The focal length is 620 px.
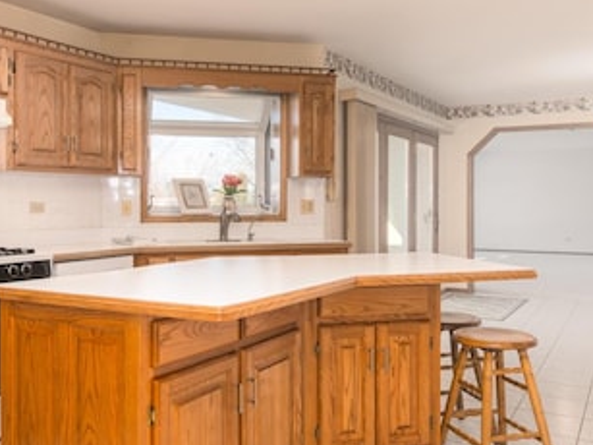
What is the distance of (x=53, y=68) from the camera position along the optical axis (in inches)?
151

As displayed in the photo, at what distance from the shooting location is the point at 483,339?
272 centimetres

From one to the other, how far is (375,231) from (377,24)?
79.7 inches

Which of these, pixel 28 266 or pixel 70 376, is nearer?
pixel 70 376

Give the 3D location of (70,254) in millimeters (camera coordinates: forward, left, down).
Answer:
(3542, 1308, 182)

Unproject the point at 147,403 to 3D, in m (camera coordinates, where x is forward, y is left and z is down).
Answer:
(1.78, 0.43, 0.52)

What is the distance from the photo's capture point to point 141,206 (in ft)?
15.1

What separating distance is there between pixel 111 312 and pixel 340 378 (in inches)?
46.3

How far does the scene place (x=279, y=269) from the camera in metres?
2.67

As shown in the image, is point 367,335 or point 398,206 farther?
point 398,206

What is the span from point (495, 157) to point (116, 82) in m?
11.6

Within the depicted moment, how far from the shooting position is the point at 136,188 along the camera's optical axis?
15.1 feet

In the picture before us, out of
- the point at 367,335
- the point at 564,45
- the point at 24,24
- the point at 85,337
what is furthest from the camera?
the point at 564,45

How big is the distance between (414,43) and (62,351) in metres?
3.92

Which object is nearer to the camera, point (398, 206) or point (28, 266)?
point (28, 266)

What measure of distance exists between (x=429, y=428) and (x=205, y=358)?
1256 mm

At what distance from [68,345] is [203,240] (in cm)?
282

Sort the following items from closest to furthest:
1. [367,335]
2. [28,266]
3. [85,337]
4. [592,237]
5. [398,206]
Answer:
[85,337]
[367,335]
[28,266]
[398,206]
[592,237]

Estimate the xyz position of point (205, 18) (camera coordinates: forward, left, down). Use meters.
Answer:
(4.19, 0.62, -1.39)

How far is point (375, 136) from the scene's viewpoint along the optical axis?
567 cm

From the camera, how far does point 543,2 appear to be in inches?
156

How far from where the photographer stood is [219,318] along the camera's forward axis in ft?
5.49

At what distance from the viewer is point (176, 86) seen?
14.6 ft
